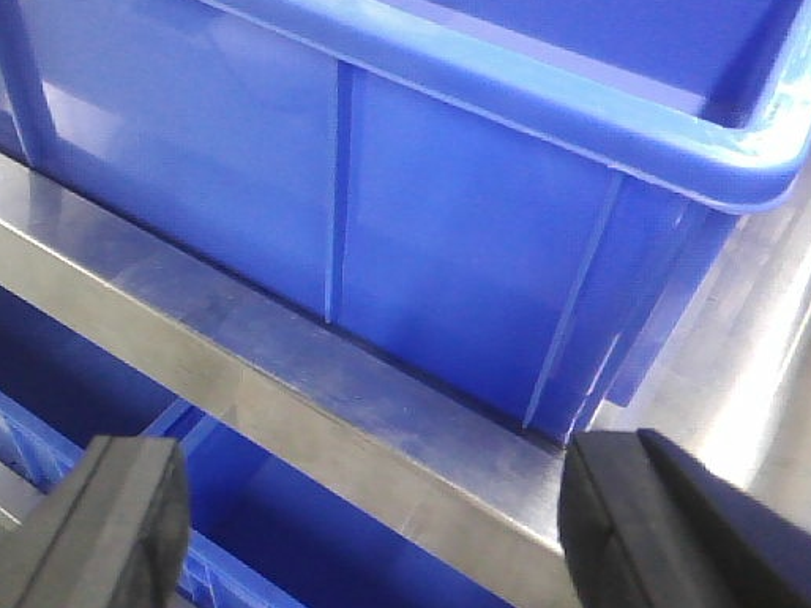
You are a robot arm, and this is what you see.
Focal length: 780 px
[request] Please estimate the fingertips' distance from the steel shelf rail located at (347,387).
(A) 335 mm
(B) 212 mm
[reply] (B)
